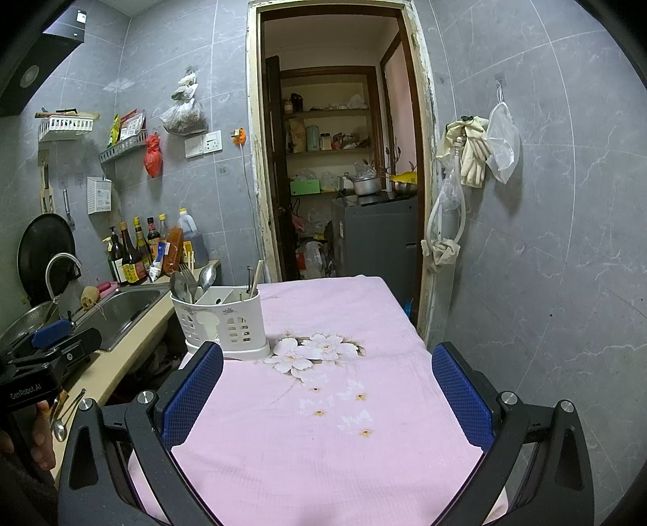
**Question:** From the camera's point of view, is the surface at (307, 376) or the surface at (336, 240) farther away?
**Answer:** the surface at (336, 240)

**Question:** Please tell me the depth of the surface at (370, 348) as seen from the camera.
**Answer:** 45.3cm

**Question:** Find the depth of the surface at (204, 106).
**Answer:** 76.5cm

**Question:** I want to know how far the surface at (226, 402) is from the camera.
**Answer:** 33.7cm

